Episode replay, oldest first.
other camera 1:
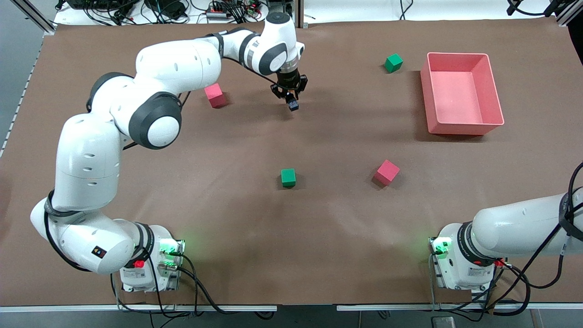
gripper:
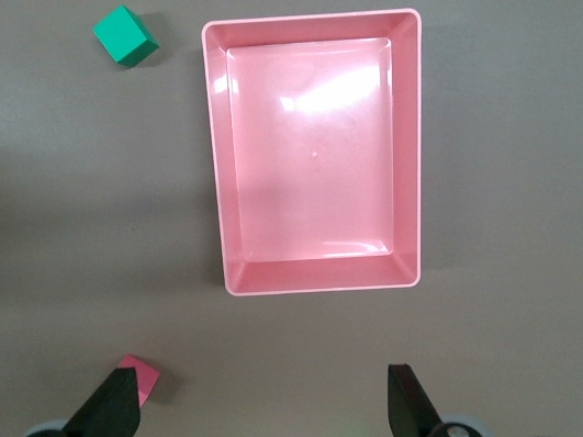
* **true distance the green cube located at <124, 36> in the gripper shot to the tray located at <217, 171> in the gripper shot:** 20 cm.
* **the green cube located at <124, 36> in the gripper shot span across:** 6 cm.
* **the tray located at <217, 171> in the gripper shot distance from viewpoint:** 51 cm.
